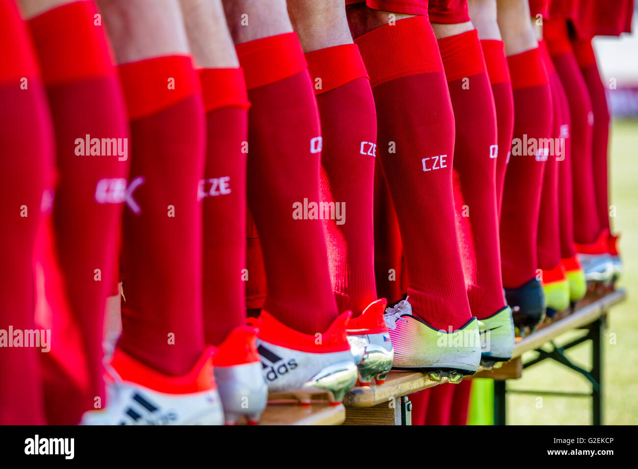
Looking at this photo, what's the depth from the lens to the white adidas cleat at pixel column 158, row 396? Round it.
~1.4 metres
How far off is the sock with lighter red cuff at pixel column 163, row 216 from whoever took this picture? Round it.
~1.4 metres
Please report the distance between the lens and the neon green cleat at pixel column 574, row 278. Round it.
~2.5 metres
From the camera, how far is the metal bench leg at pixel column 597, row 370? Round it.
~2.9 metres
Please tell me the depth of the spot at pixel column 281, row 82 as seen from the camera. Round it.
~1.6 metres
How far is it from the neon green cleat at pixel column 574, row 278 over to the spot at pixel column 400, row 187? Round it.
~0.8 metres
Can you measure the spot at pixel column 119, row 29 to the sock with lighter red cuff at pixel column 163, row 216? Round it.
~0.2 metres
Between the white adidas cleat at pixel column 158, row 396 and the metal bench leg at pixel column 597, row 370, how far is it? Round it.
~1.6 metres
